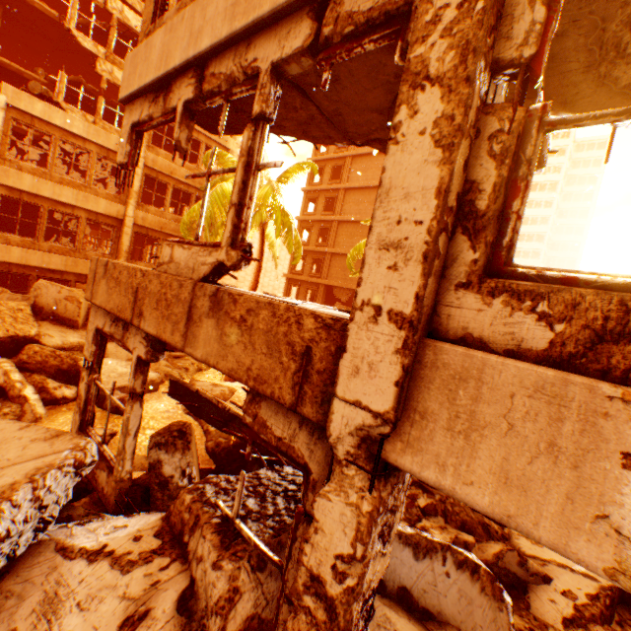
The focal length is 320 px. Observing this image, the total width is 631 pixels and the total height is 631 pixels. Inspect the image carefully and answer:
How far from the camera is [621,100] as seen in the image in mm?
2816

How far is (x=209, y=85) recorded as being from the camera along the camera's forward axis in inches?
130

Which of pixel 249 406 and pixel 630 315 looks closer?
pixel 630 315

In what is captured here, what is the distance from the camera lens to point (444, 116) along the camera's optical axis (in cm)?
156

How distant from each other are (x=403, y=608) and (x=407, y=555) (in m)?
0.47

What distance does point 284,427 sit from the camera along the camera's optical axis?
2.26 metres

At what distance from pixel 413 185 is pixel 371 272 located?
19.3 inches

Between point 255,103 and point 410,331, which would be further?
point 255,103

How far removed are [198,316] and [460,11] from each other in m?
2.69

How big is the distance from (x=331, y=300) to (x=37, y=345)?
25.6 meters

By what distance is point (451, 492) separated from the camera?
1466 mm

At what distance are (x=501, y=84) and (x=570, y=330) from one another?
4.84 feet

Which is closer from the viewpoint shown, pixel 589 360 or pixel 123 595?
pixel 589 360

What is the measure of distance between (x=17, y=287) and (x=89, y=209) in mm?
9183

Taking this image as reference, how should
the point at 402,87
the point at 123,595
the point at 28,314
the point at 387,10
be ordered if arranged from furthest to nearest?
the point at 28,314 → the point at 123,595 → the point at 387,10 → the point at 402,87

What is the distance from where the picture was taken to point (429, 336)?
1.69m

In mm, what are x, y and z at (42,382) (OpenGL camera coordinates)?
(-7135, -1742, -8258)

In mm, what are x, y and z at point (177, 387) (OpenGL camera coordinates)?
(-2692, -1418, -6176)

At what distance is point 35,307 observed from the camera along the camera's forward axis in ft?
34.5

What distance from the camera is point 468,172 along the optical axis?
165 centimetres

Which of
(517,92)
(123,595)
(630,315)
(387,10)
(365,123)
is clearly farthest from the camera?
(365,123)

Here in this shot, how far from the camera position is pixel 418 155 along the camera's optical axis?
1.63 m

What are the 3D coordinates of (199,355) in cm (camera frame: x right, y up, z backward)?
(-104, -36, -282)
